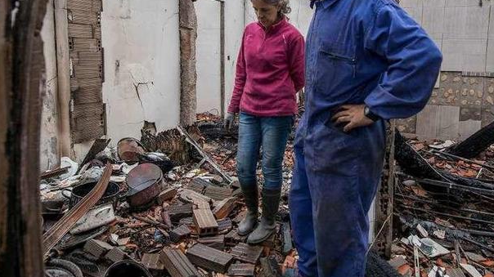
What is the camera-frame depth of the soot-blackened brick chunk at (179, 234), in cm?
320.5
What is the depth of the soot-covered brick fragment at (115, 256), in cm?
280.1
